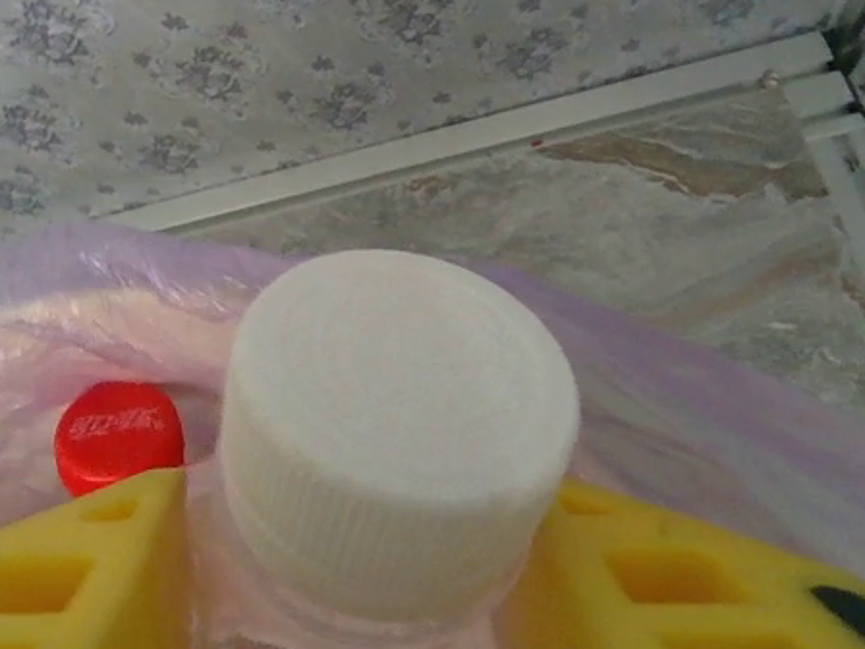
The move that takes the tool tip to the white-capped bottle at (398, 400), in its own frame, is 0 inches to the right, 1 inch up and 1 inch back.
